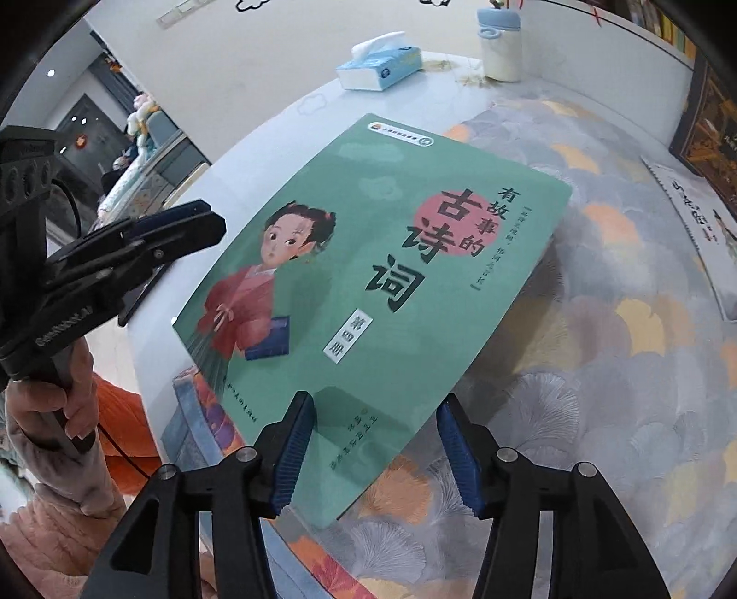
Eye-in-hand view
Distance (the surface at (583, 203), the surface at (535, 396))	17.3cm
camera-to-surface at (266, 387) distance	13.8cm
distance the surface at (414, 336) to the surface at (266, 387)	8.0cm
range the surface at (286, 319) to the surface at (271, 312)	1.2cm
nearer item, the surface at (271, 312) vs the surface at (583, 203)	The surface at (271, 312)
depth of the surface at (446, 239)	13.5cm
